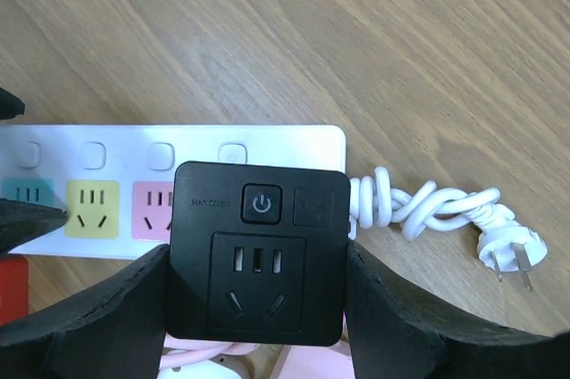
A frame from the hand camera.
Edge to edge, how wide is the black square adapter plug?
(A) 6 cm
(B) 11 cm
-> A
For the log: distance between the black square adapter plug @ column 258, row 252 and the strip @ column 147, row 186?
(A) 40 cm
(B) 7 cm
(C) 12 cm
(D) 22 cm
-> C
Depth to the black square adapter plug, please.
(A) 19 cm
(B) 13 cm
-> B
